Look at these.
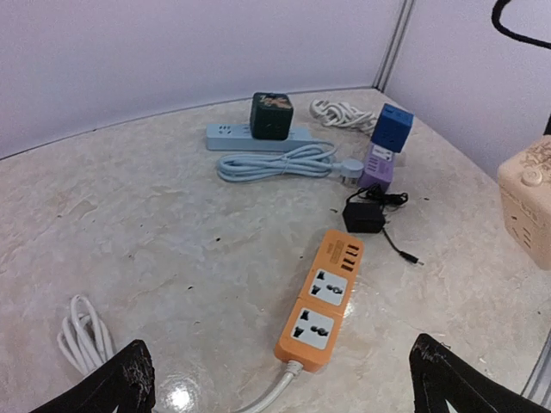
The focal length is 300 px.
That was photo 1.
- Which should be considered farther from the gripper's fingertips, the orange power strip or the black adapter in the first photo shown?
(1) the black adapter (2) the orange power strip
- 1
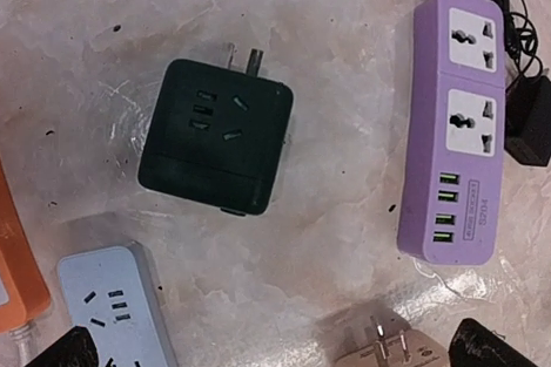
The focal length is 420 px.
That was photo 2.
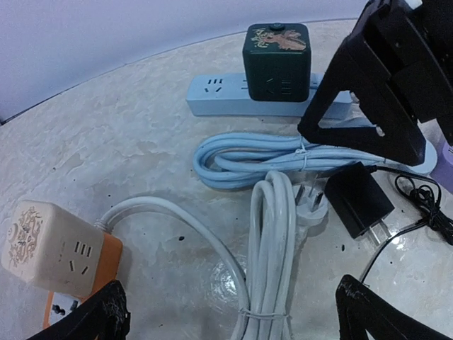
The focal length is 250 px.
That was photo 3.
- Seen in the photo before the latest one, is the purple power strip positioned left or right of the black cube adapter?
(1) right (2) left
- 1
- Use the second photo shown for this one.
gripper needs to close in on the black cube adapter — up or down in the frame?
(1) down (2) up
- 2
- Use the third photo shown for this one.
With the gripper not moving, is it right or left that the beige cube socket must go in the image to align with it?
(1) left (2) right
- 2
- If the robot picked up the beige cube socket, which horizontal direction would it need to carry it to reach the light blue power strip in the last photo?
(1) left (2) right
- 2
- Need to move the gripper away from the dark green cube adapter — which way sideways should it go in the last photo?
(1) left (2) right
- 1
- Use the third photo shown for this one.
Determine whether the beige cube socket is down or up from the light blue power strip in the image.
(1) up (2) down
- 2
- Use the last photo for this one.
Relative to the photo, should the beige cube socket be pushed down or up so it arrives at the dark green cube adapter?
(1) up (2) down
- 1
